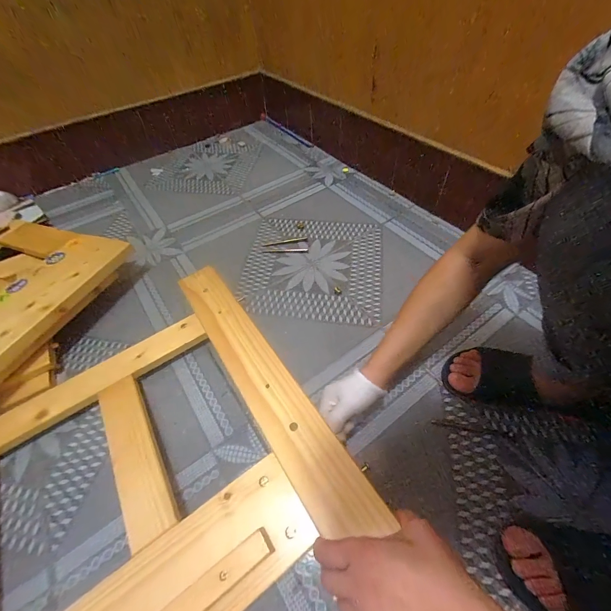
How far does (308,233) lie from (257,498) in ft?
1.909

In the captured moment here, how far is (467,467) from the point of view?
427 mm

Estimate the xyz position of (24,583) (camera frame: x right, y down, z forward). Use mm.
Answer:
(-358, 354, 370)

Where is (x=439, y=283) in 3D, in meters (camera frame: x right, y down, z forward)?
(0.185, -0.030, 0.401)

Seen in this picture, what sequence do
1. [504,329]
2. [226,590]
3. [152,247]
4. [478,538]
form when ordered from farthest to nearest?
[152,247], [504,329], [478,538], [226,590]

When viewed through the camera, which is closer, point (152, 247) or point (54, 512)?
point (54, 512)

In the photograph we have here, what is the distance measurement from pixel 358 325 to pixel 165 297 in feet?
1.394

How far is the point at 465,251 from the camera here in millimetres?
382

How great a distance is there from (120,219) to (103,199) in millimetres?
125

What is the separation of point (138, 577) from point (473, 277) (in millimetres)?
537

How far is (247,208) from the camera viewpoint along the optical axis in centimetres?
82.7

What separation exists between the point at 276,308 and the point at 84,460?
0.402m

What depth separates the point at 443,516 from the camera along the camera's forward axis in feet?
1.287

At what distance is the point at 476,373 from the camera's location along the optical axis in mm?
470

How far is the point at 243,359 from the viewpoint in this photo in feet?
1.361

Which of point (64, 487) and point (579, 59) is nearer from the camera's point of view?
point (579, 59)

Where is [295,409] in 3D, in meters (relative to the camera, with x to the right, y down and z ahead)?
(-0.012, 0.130, 0.361)

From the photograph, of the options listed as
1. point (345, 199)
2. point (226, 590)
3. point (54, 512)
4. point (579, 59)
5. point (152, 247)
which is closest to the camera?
point (579, 59)

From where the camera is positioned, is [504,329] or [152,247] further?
[152,247]

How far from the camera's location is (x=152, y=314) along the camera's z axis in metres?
0.619

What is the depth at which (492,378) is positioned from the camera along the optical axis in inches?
18.71

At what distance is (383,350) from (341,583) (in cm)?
25.7

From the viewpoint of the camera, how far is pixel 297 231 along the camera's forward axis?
75.6cm
